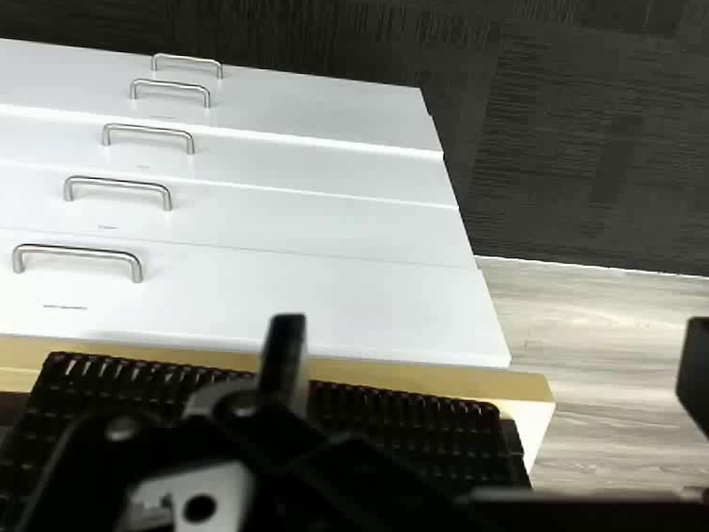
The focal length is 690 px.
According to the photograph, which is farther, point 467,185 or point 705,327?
point 467,185

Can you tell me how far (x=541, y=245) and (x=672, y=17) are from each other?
498mm

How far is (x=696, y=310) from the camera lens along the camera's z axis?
1.579 meters

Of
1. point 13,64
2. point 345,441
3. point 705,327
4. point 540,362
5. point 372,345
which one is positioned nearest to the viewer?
point 345,441

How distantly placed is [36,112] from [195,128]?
0.195 metres

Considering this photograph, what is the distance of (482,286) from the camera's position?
681 millimetres

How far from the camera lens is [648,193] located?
1.416 metres

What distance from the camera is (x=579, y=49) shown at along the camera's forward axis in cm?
125.1

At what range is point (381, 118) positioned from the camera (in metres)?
1.035

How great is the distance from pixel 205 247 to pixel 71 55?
1.939ft

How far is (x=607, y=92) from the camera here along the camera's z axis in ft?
4.254

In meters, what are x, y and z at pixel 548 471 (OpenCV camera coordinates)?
(0.523, 0.555, 1.859)

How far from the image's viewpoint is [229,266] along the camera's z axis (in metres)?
0.643

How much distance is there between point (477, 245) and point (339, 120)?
0.578m

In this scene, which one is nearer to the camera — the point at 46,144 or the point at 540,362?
the point at 46,144

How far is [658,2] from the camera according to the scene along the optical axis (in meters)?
1.210

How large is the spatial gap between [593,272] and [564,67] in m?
0.466

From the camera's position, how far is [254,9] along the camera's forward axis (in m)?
1.202

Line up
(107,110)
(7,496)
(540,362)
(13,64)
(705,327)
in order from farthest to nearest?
(540,362)
(13,64)
(107,110)
(7,496)
(705,327)

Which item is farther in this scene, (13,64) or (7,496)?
(13,64)

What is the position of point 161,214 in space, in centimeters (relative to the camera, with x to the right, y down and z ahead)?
(-19.6, -5.2, 71.0)

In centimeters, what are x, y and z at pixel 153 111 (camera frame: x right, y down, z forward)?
(-26.6, -20.6, 92.9)

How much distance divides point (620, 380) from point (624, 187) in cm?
53.0
